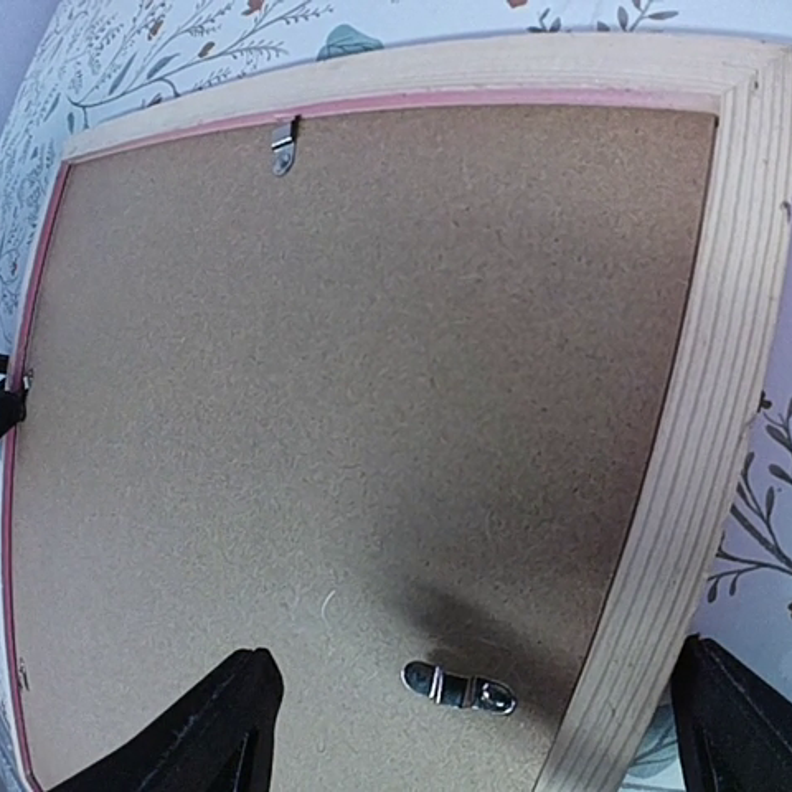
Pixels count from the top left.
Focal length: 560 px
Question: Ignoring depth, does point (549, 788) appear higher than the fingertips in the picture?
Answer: No

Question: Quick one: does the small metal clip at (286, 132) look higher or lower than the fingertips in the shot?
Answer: Higher

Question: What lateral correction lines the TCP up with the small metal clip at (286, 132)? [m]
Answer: Left 0.05 m

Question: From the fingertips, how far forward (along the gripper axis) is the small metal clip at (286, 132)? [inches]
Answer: 4 in

